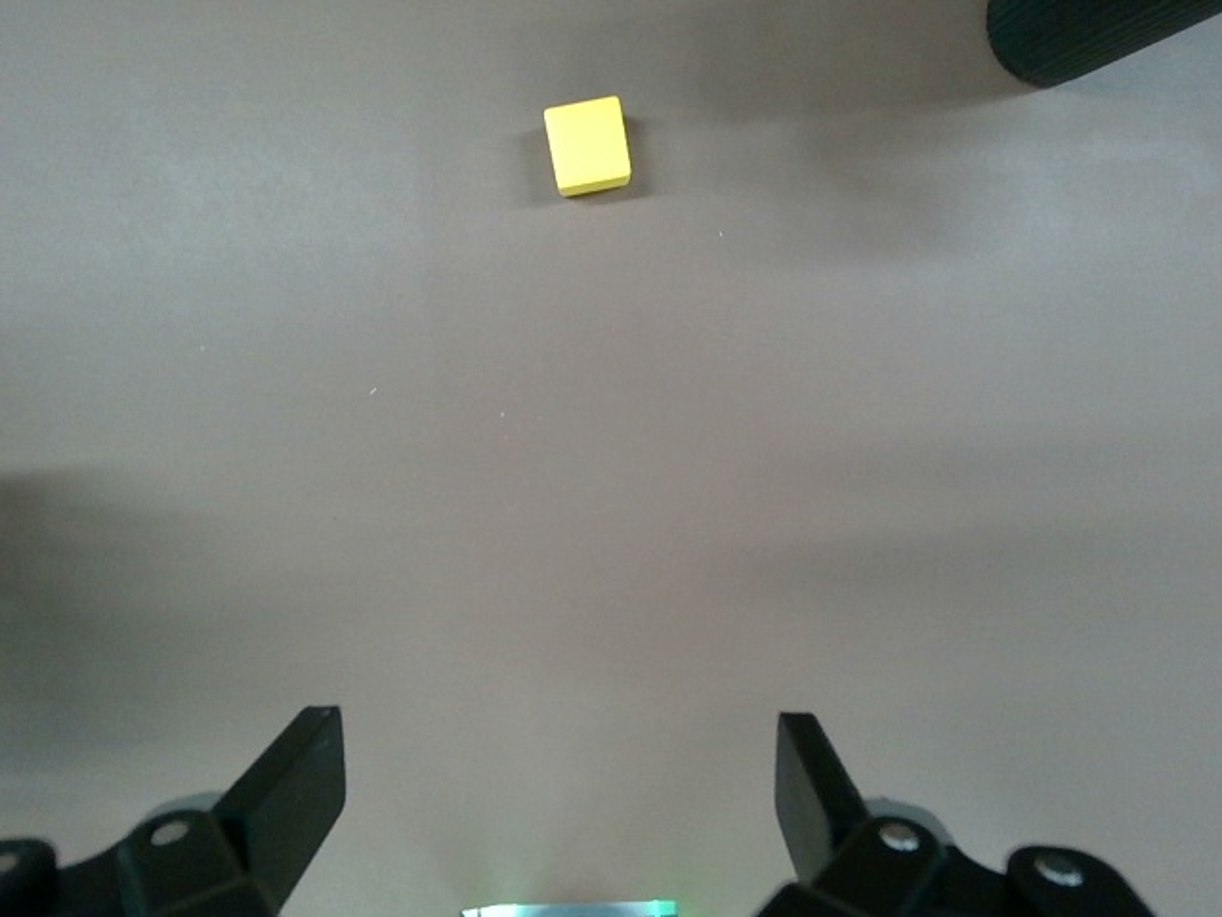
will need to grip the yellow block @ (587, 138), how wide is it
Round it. approx. 5 centimeters
